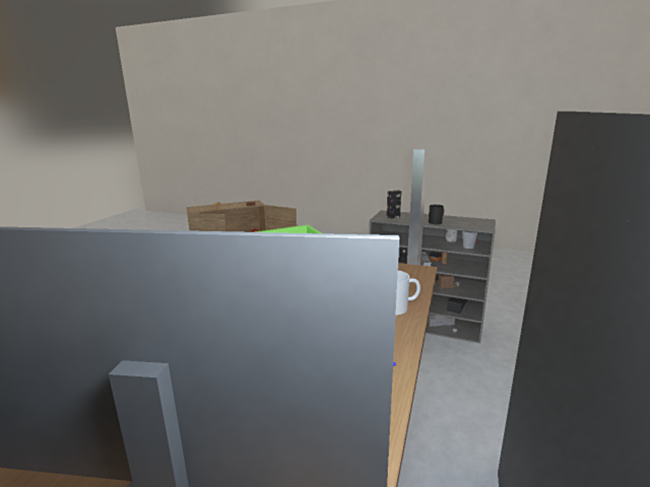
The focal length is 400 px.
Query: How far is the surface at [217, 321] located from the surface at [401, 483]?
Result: about 1.526 m
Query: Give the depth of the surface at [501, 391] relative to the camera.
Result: about 2.098 m
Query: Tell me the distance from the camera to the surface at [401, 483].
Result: about 1.590 m
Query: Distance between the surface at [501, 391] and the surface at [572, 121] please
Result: about 1.579 m
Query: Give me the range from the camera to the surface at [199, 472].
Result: about 0.494 m
